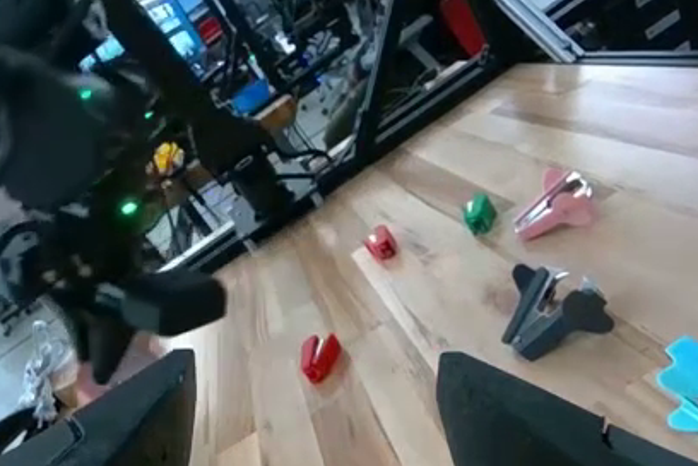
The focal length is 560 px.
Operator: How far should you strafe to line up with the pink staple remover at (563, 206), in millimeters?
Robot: right by 189 millimeters
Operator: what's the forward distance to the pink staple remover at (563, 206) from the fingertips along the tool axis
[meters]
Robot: 0.280 meters
